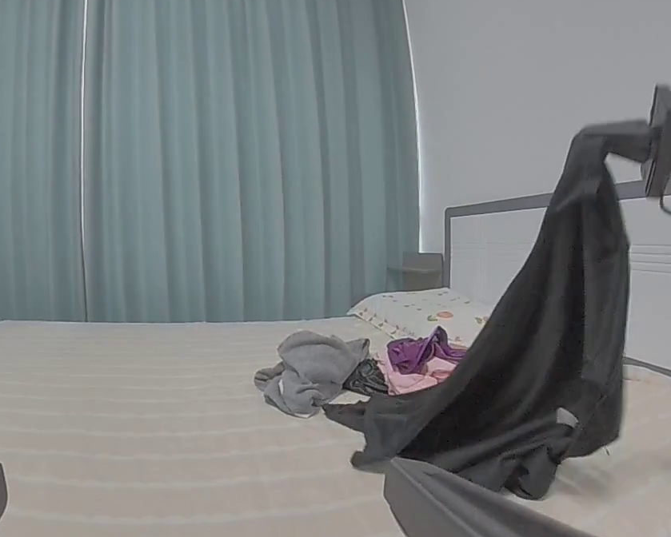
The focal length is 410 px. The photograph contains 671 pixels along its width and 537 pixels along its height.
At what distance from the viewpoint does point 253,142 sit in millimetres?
1939

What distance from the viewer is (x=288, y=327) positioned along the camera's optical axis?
1.549 metres

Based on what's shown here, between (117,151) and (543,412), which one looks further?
(117,151)

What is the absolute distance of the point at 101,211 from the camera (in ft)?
5.728

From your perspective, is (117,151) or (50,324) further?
(117,151)

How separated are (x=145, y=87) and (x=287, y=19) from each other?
31.98 inches

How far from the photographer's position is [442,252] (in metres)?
2.000

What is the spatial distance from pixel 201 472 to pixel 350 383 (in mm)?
439

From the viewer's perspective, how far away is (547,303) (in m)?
0.464

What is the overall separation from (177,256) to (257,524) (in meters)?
1.631

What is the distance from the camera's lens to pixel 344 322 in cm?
167.7

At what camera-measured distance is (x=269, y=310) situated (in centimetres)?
201.4

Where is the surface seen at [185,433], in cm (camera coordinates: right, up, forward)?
(-23.3, -27.6, 62.2)

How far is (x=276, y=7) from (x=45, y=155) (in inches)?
55.53

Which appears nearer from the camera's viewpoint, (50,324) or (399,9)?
(50,324)

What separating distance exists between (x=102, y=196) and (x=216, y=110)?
0.701 m

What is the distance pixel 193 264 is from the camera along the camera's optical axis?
1.892 meters

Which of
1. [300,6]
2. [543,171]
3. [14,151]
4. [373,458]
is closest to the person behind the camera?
[373,458]

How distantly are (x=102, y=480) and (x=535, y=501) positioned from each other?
55.6cm

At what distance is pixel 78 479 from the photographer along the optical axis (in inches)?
17.20

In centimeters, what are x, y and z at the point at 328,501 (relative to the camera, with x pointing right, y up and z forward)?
(0.5, -28.7, 48.3)

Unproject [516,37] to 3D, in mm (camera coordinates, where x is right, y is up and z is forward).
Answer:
(676, 783, 1368)

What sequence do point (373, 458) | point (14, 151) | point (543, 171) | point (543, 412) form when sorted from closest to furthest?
point (543, 412) < point (373, 458) < point (543, 171) < point (14, 151)
